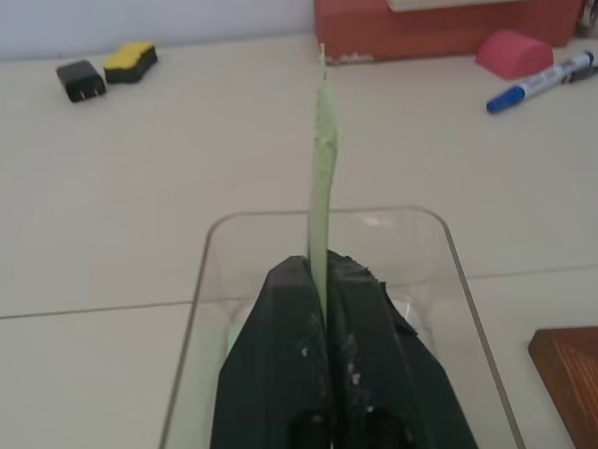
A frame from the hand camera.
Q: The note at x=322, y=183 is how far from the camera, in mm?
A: 86 mm
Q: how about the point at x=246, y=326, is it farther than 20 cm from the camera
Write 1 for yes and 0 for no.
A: 0
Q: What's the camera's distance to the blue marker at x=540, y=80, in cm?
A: 40.2 cm
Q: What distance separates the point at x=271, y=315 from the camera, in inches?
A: 2.7 in
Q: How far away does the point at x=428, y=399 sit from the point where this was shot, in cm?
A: 6.0 cm
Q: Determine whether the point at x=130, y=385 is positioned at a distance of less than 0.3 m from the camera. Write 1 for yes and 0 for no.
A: 1
